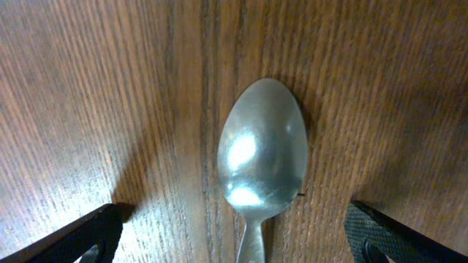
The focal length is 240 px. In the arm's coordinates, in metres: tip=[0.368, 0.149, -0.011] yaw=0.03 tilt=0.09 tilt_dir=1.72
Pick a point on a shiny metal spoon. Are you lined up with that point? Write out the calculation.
Shiny metal spoon: at (262, 149)
Spot straight below the gripper: (232, 212)
Error right in the picture ≈ 0.009 m
Error up in the picture ≈ 0.034 m
Picture right, in the arm's axes = (cos(yaw), sin(yaw)) = (cos(0.03), sin(0.03)) = (1.000, 0.030)
Picture up, in the arm's axes = (-sin(yaw), cos(yaw)) = (-0.030, 1.000)
Move = error right × picture right + error up × picture up = 0.009 × (1.000, 0.030) + 0.034 × (-0.030, 1.000) = (0.008, 0.034) m
Target = tip + move = (0.368, 0.149) + (0.008, 0.034) = (0.376, 0.183) m
Distance to move = √(0.008² + 0.034²) = 0.035 m
Lined up (within 0.02 m)? 0.035 ≥ 0.02, so no
